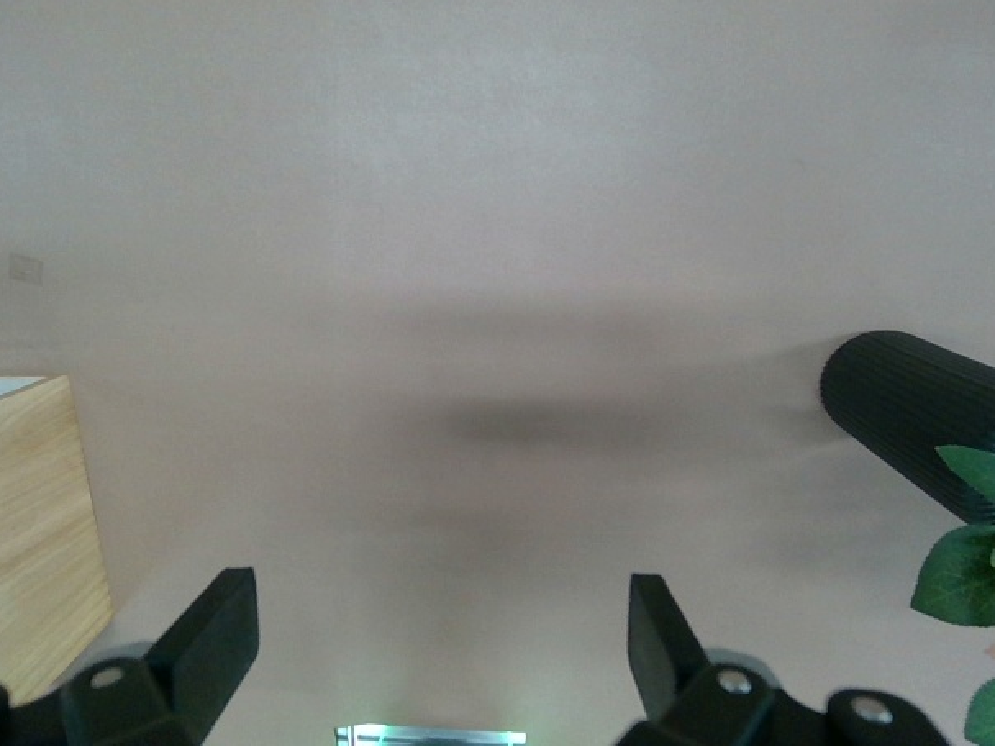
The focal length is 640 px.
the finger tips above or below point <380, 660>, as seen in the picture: above
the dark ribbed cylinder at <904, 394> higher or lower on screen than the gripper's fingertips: higher
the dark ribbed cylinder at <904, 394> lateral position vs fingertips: right by 12.0 in
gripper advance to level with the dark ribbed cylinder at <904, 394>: 10.9 in
